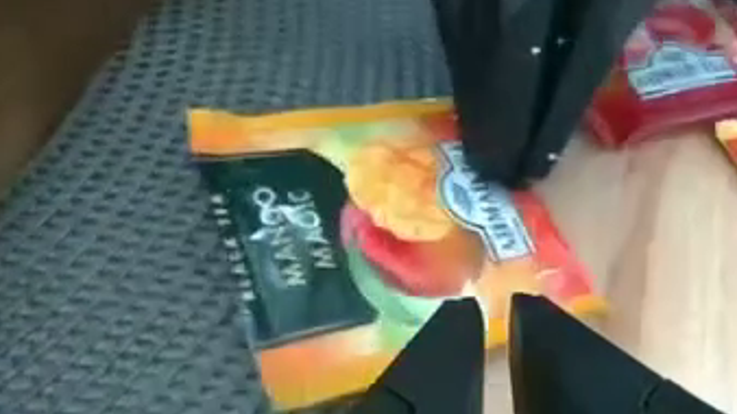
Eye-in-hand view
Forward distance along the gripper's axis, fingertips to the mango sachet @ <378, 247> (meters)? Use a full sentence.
The approach-axis offset between the TCP and the mango sachet @ <378, 247> is 0.034 m.
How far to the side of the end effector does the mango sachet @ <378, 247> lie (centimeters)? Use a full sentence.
The left-right offset of the mango sachet @ <378, 247> with respect to the end effector is 2.0 cm left.
